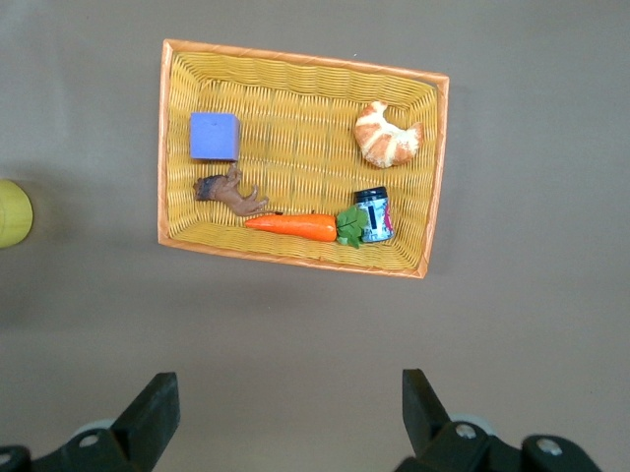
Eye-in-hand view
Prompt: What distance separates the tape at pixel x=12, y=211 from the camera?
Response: 57.0 centimeters

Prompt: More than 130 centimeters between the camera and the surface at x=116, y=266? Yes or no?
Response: no

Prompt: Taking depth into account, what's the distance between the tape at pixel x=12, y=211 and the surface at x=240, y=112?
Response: 37.6 centimeters

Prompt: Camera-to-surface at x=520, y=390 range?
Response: 63.6 centimeters

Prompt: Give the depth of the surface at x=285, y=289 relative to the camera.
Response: 61.6 centimeters

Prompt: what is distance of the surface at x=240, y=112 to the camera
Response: 58.1 centimeters

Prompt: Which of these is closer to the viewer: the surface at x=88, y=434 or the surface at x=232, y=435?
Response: the surface at x=88, y=434

